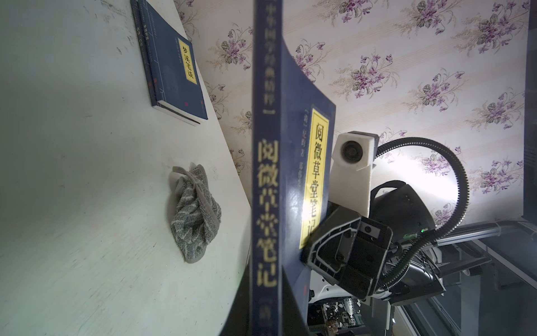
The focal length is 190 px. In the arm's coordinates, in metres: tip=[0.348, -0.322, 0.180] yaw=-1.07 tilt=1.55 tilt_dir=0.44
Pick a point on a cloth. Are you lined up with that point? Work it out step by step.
Cloth: pixel (194, 212)
Spot straight below the gripper: (15, 329)
Offset right in the image ≈ 0.074 m
Offset up in the image ≈ 0.166 m
Image right, in the arm's axes = (cos(yaw), sin(yaw)) = (cos(-1.07), sin(-1.07)) = (0.480, -0.877)
Image up, in the arm's axes = (-sin(yaw), cos(yaw)) = (0.877, 0.480)
Move = offset right × image right + offset up × image up = 0.074 × (0.480, -0.877) + 0.166 × (0.877, 0.480) = (0.181, 0.015) m
Goal = tip + move = (0.348, -0.322) + (0.181, 0.015) = (0.529, -0.307) m
Distance to move = √(0.181² + 0.015²) = 0.182 m
Lined up (within 0.02 m)? 0.182 ≥ 0.02, so no
